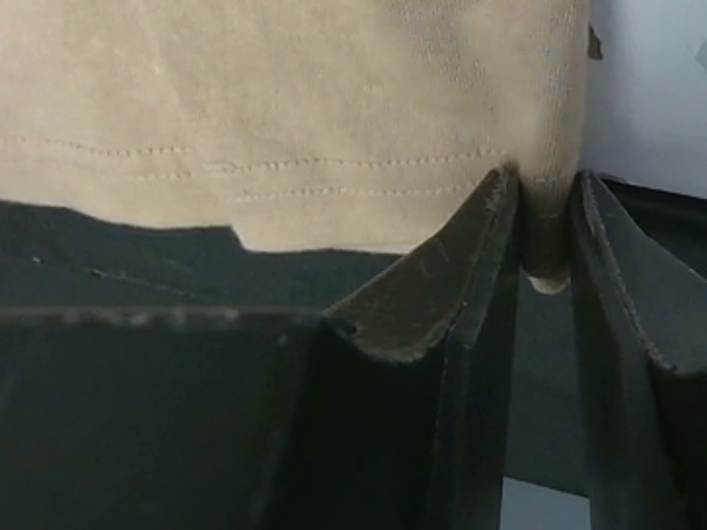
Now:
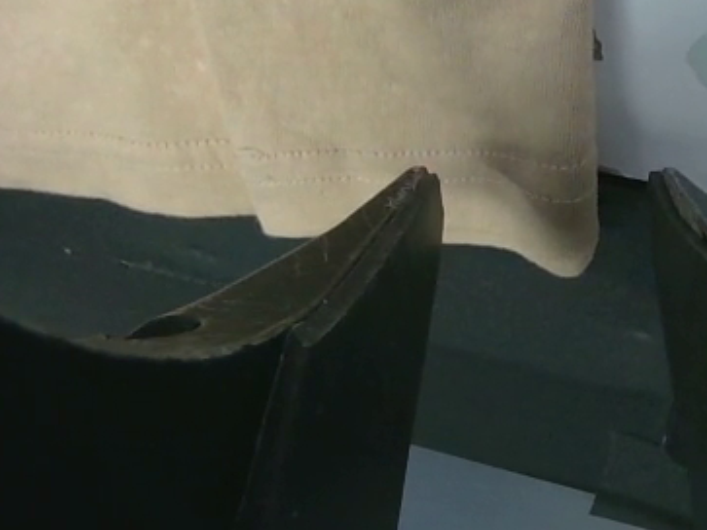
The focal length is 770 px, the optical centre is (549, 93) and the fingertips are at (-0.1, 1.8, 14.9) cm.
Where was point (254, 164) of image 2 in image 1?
[226, 178]
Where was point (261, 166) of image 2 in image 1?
[235, 179]
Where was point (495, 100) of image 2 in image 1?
[482, 103]
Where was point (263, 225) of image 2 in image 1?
[241, 238]
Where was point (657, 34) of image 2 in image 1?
[662, 30]
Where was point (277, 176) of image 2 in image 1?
[253, 189]
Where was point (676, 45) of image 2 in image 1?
[685, 43]
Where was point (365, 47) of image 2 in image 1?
[338, 48]
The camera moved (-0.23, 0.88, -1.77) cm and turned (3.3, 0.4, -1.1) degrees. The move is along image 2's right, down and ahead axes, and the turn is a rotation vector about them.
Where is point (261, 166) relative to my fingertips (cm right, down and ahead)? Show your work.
In image 1: (235, 179)
Lens distortion: small
Corrected for the turn = (235, 179) rotated by (-3.3, -0.4, 1.1) degrees = (224, 218)
Disparity in y = 218 − 166 = 52 px
Pixels from centre = 218 − 93 = 125 px
Depth = (focal length × move down − pixels from centre × move ahead) / disparity = (770 × 0.88 − 125 × (-1.77)) / 52 = (677.6 − (-221.25)) / 52 = 898.85 / 52 = 17.3 cm
Right of the camera = (x − centre x) × depth / focal length = (261 − 549) × 17.3 / 770 = -6.5 cm
Down from the camera = (y − centre y) × depth / focal length = (166 − 93) × 17.3 / 770 = 1.6 cm
From the fingertips = (right, down, depth) − fingertips = (-6.5, 1.6, 17.3) − (-0.1, 1.8, 14.9) = (-6.4, -0.2, 2.4) cm
Between the fingers? no
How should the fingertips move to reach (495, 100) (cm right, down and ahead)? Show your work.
In image 1: (482, 103)
Lens distortion: small
Corrected for the turn = (482, 103) rotated by (-3.3, -0.4, 1.1) degrees = (476, 146)
Disparity in y = 146 − 100 = 46 px
Pixels from centre = 146 − 93 = 53 px
Depth = (focal length × move down − pixels from centre × move ahead) / disparity = (770 × 0.88 − 53 × (-1.77)) / 46 = (677.6 − (-93.81)) / 46 = 771.41 / 46 = 16.8 cm
Right of the camera = (x − centre x) × depth / focal length = (495 − 549) × 16.8 / 770 = -1.2 cm
Down from the camera = (y − centre y) × depth / focal length = (100 − 93) × 16.8 / 770 = 0.2 cm
From the fingertips = (right, down, depth) − fingertips = (-1.2, 0.2, 16.8) − (-0.1, 1.8, 14.9) = (-1.1, -1.6, 1.9) cm
Between the fingers? no
